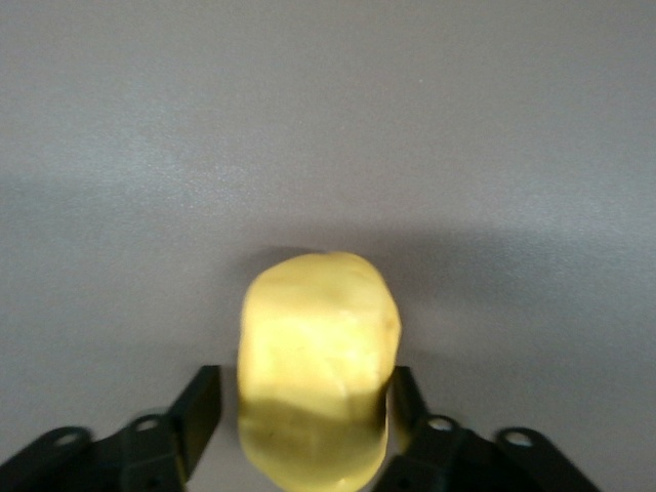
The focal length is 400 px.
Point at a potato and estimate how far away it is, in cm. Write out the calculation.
Pixel: (322, 325)
Opposite edges: (238, 364), (387, 378)
Size in the image = sqrt((387 - 238)**2 + (378 - 364)**2) = 150 px
Real size ~ 5.0 cm
Depth = focal length * real size / size in the image = 400 * 5.0 / 150 = 13.3 cm
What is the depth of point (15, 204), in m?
0.164
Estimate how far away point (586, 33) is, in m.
0.161
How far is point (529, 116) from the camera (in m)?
0.163
